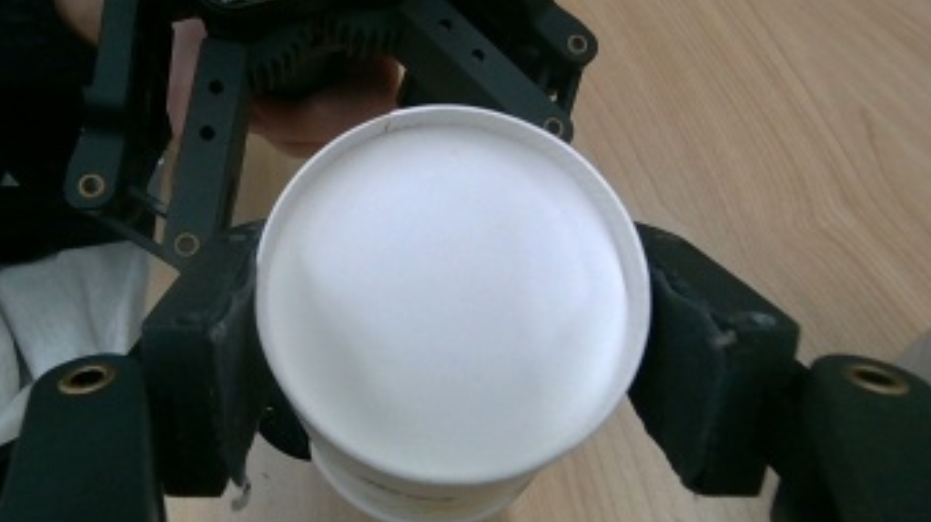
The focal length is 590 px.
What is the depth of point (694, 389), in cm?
7.5
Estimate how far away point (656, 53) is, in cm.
30.6
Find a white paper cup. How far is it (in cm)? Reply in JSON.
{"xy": [454, 285], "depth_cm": 8.2}
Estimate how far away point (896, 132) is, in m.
0.249
